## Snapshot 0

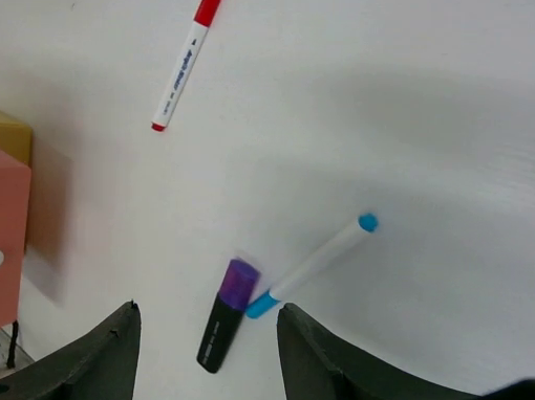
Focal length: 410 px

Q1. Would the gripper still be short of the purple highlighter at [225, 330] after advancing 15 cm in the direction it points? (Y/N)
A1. N

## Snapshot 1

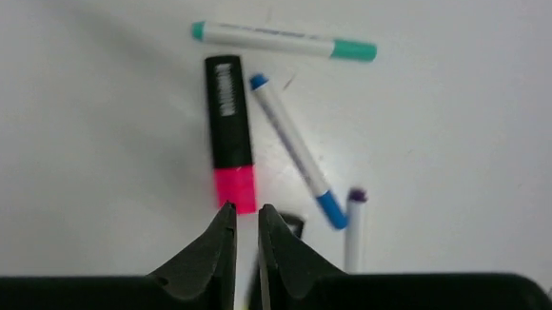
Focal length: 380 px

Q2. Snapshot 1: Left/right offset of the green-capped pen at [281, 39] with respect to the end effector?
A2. 2.2 cm right, roughly.

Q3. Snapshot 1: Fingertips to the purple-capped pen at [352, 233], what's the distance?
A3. I'd put it at 14.6 cm.

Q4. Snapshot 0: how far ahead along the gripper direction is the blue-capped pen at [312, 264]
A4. Around 9.8 cm to go.

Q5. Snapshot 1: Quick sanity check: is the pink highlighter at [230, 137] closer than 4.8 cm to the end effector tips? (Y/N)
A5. N

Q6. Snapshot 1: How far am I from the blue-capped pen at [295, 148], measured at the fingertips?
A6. approx 11.5 cm

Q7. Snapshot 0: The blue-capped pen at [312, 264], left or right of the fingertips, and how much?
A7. That's 7.0 cm right.

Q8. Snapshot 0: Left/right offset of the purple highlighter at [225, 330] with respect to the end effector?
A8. I'd say 1.1 cm right.

